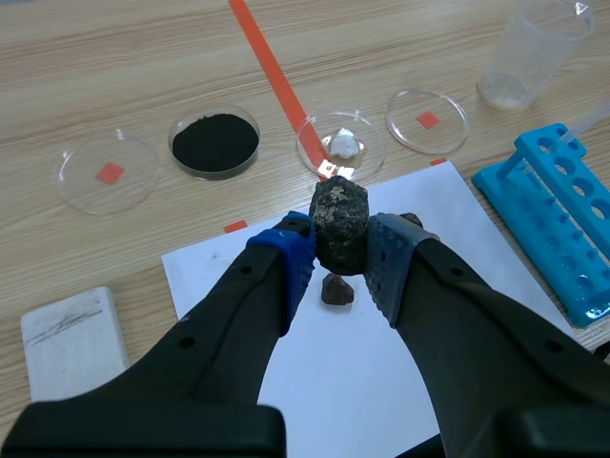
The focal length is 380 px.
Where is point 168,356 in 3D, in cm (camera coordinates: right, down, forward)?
(-2.7, 2.4, 7.3)

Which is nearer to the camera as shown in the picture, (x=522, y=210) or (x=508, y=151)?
(x=522, y=210)

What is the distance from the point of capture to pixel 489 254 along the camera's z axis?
1.113 feet

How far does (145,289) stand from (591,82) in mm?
563

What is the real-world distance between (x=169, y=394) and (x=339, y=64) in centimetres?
44.4

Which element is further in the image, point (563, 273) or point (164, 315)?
point (563, 273)

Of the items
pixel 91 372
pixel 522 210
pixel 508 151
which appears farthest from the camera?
pixel 508 151

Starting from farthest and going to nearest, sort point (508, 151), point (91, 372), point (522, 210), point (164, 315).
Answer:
point (508, 151) → point (522, 210) → point (164, 315) → point (91, 372)

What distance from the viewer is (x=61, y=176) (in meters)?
0.341

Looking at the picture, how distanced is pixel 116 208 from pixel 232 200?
10.1 centimetres

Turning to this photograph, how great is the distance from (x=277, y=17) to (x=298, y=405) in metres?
0.447

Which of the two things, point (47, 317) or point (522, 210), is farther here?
point (522, 210)

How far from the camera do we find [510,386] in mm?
76

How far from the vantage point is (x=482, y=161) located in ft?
1.279

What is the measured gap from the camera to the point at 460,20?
1.637ft

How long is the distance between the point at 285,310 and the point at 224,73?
36.9 centimetres

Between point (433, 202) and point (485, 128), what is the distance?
0.416 feet

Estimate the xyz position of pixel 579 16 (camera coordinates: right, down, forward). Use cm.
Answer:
(27.6, -22.3, 37.9)

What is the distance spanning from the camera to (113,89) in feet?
1.298

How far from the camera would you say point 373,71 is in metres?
0.439

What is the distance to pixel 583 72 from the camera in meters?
0.472

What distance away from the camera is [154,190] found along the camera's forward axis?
0.343 meters

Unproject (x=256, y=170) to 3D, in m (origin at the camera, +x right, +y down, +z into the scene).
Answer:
(-0.049, -0.063, 0.361)
